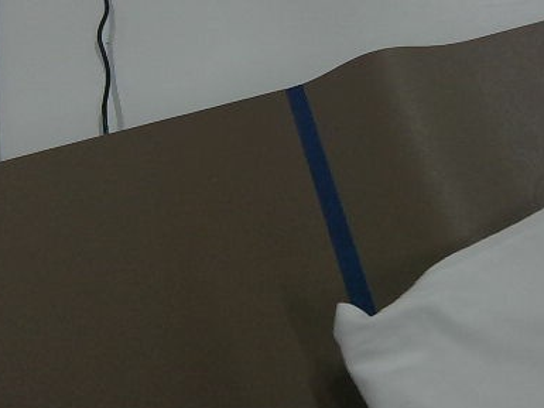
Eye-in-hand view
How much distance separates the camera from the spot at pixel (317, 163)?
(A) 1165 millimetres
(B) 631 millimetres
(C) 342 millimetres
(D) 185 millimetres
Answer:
(C)
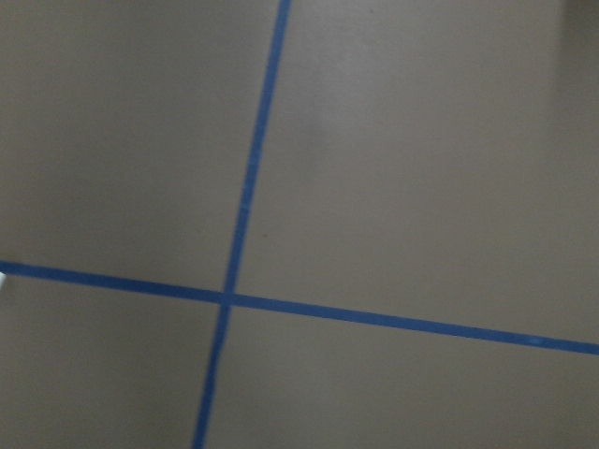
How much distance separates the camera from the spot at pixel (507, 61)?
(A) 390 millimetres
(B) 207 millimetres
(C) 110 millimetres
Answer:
(A)
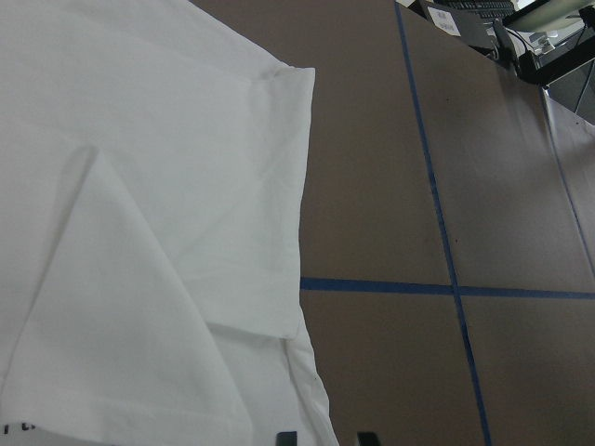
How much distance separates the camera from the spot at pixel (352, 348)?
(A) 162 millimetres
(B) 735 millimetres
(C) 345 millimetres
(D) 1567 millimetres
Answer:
(C)
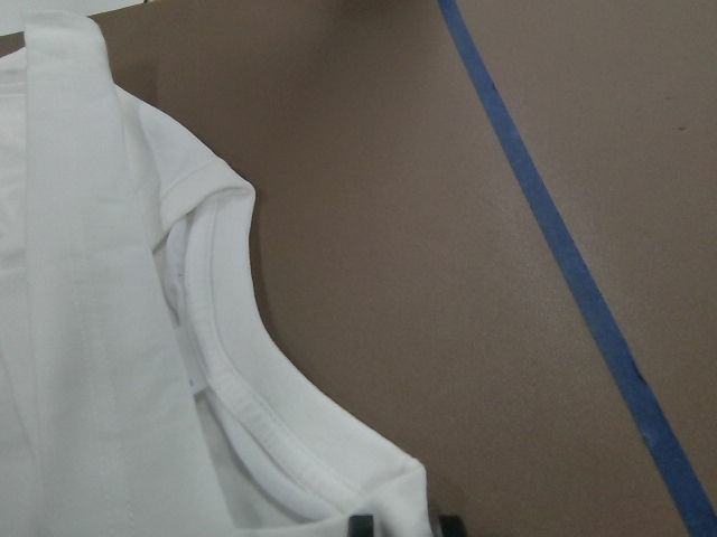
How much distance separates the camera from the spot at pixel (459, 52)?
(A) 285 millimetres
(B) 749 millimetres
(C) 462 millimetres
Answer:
(A)
